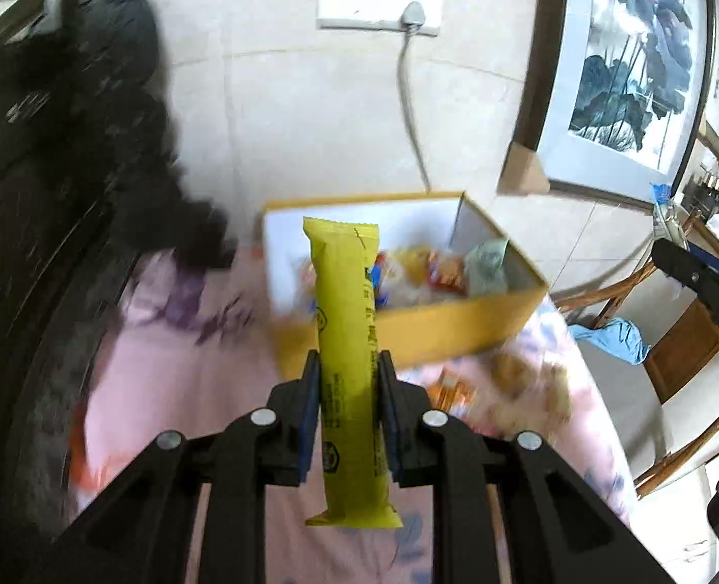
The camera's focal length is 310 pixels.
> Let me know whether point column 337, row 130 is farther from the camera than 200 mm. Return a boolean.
true
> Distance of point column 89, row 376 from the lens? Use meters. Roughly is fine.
Depth: 0.26 m.
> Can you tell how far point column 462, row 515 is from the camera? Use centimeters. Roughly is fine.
About 5 cm.
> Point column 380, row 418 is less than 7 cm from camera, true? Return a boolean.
false
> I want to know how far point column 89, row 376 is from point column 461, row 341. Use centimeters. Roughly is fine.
Close to 45 cm.
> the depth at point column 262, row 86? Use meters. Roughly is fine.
It's 0.36 m away.
